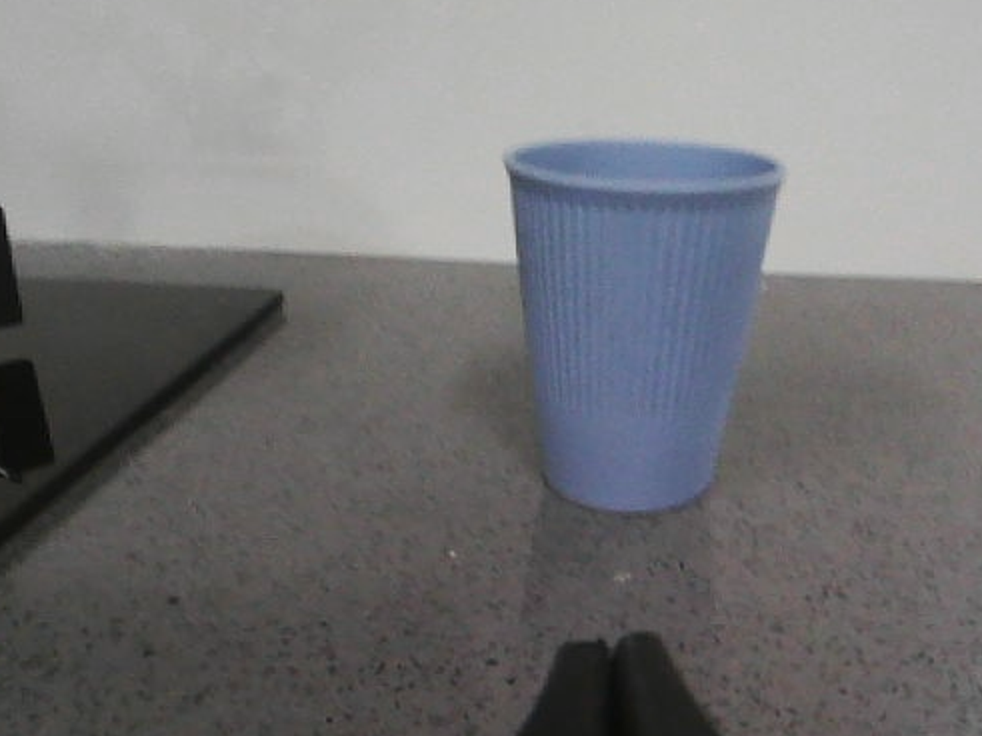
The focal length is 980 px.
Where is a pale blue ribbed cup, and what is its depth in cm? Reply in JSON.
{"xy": [641, 325], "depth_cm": 27.1}
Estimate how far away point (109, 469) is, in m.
0.32
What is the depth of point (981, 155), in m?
0.55
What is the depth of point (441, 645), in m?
0.25
